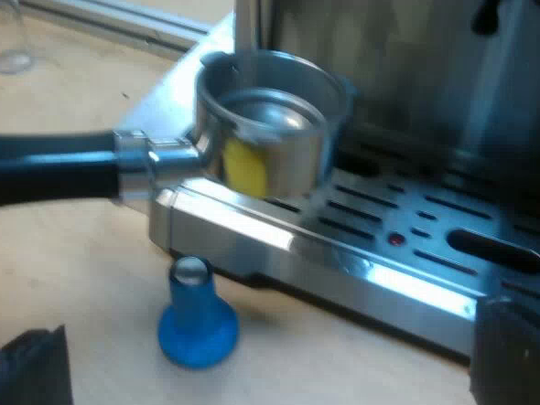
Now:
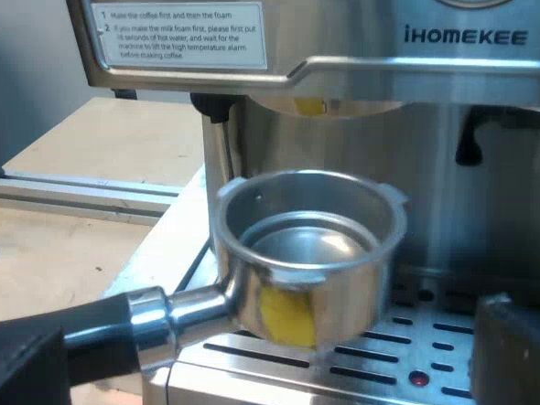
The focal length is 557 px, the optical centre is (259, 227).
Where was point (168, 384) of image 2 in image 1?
[173, 207]
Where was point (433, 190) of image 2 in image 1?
[456, 65]
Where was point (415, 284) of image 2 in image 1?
[418, 159]
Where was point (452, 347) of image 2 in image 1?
[435, 218]
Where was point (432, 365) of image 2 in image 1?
[411, 229]
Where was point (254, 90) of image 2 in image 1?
out of view
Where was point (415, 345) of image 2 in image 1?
[402, 210]
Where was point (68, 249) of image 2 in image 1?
[98, 71]
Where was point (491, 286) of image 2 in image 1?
[490, 170]
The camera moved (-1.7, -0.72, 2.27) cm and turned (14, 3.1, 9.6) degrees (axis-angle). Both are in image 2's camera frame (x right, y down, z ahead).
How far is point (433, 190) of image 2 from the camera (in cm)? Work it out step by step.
Match in image 1: (456, 65)
Lens distortion: small
With the camera's turn undone = (456, 65) rotated by (-14, -3.1, -9.6) degrees = (398, 180)
Disparity in x = 398 - 433 = -35 px
Pixels from centre = 398 - 259 = 139 px
Depth = (focal length * move right - pixels from centre * move ahead) / disparity = (557 * (-1.7) - 139 * 2.27) / (-35) = (-946.9 - 315.53) / (-35) = -1262.43 / (-35) = 36.1 cm
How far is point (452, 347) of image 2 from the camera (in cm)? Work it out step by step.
Match in image 1: (435, 218)
Lens distortion: small
With the camera's turn undone = (435, 218) rotated by (-14, -3.1, -9.6) degrees = (413, 327)
Disparity in x = 413 - 452 = -39 px
Pixels from centre = 413 - 259 = 154 px
Depth = (focal length * move right - pixels from centre * move ahead) / disparity = (557 * (-1.7) - 154 * 2.27) / (-39) = (-946.9 - 349.58) / (-39) = -1296.48 / (-39) = 33.2 cm
